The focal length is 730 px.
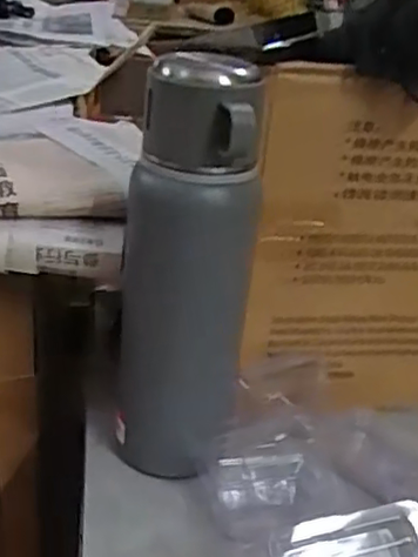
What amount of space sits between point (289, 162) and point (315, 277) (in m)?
0.093

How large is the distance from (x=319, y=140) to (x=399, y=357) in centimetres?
20.2

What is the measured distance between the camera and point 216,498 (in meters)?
0.498

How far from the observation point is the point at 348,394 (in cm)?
60.5

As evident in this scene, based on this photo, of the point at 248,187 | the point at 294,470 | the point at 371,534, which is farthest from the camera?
the point at 294,470

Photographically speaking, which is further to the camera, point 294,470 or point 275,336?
point 275,336

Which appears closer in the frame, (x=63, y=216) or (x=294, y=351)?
(x=63, y=216)

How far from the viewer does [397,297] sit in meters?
0.580

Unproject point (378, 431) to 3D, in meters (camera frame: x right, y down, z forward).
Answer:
(0.130, 0.117, 0.554)

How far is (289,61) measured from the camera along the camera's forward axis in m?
0.509

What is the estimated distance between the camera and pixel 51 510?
0.703m

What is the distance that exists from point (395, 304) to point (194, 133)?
0.788 ft

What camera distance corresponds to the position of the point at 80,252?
0.505m

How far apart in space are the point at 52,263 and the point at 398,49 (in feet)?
0.859

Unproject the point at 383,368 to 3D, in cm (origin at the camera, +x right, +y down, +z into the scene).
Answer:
(14.5, 7.5, 60.6)

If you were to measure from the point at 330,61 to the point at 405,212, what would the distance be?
0.123m

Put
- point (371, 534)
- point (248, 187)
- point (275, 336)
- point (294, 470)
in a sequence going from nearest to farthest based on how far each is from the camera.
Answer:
point (371, 534) → point (248, 187) → point (294, 470) → point (275, 336)

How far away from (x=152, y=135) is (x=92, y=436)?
232 mm

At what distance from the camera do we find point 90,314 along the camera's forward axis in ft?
2.507

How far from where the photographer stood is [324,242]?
0.547 meters

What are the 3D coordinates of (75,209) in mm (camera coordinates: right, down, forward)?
(-92, -47, 513)

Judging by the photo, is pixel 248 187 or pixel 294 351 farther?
pixel 294 351

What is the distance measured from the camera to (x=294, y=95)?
0.497 meters
